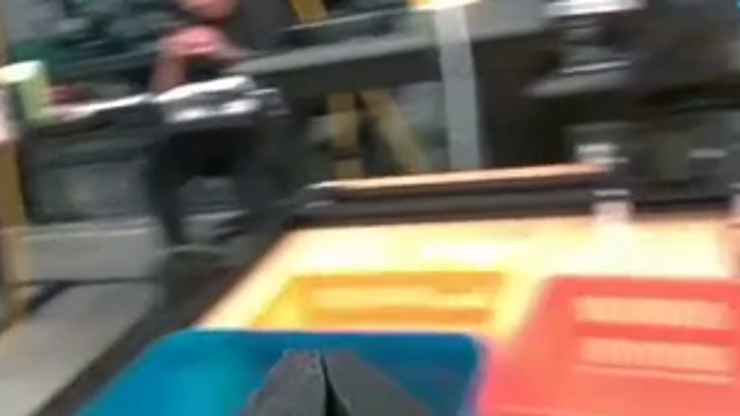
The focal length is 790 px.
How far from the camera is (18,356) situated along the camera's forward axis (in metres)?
2.62

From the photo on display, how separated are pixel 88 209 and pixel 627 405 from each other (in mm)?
3871

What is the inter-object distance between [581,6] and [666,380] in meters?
0.28

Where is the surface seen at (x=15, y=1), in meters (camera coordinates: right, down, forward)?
(-1.781, -1.046, 3.764)

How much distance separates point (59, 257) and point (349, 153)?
155.8 centimetres

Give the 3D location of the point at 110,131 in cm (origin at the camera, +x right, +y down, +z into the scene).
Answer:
(-78.3, -23.0, 228.1)

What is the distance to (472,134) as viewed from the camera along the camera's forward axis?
112.8cm

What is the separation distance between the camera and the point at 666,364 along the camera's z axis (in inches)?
18.58

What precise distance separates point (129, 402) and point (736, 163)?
587 mm

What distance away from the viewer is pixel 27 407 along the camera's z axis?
226.4 cm

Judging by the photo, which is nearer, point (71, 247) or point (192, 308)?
point (192, 308)

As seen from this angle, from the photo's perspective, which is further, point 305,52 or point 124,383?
point 305,52

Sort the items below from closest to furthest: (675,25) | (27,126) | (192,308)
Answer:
(675,25) → (192,308) → (27,126)

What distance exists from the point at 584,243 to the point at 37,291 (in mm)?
3093

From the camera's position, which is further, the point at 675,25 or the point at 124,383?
the point at 675,25

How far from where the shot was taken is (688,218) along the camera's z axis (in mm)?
710

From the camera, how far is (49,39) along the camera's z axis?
149.06 inches

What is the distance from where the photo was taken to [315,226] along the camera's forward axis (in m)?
0.83

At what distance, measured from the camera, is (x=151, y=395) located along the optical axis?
413mm

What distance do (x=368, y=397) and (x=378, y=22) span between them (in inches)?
48.62

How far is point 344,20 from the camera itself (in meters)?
1.33

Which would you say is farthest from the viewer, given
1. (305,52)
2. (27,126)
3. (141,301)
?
(141,301)

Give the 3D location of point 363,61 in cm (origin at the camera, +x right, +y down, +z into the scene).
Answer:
(-1.4, -20.8, 114.4)
